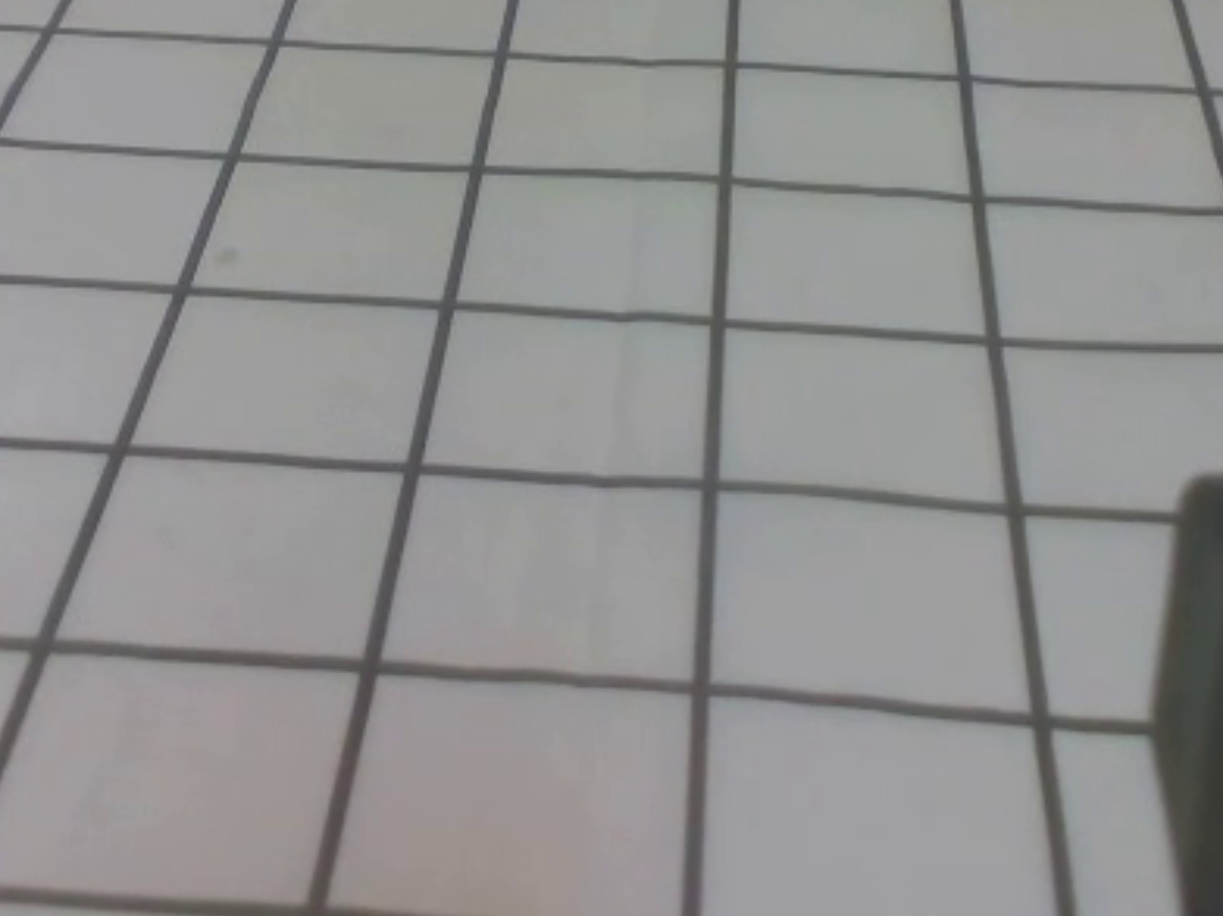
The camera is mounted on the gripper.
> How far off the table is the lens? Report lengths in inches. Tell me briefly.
It's 8.9 inches up.
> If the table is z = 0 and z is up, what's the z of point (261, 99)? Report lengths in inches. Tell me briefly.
Its height is 0.0 inches.
